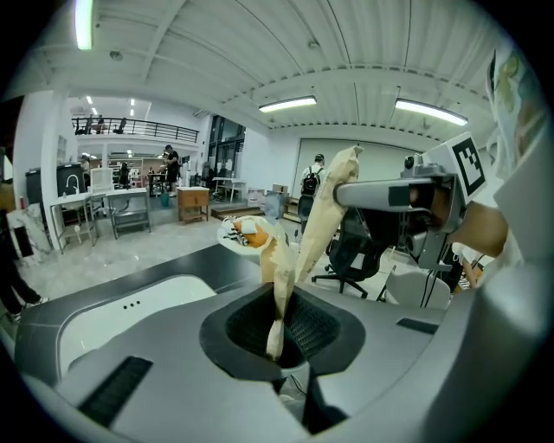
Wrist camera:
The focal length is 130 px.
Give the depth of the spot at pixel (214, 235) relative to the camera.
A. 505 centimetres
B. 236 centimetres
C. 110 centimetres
B
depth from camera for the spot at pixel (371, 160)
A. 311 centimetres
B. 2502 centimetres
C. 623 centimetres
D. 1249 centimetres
A
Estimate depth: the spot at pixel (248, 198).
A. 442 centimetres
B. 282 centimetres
A
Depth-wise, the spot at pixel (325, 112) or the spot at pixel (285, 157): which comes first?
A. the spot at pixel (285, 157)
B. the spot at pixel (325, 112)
B
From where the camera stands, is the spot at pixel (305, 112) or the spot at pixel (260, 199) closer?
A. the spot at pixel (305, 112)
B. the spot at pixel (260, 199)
A
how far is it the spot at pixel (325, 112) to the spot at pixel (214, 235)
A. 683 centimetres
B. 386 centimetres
B
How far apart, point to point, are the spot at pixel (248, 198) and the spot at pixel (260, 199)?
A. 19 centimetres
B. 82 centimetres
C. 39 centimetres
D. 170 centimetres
C
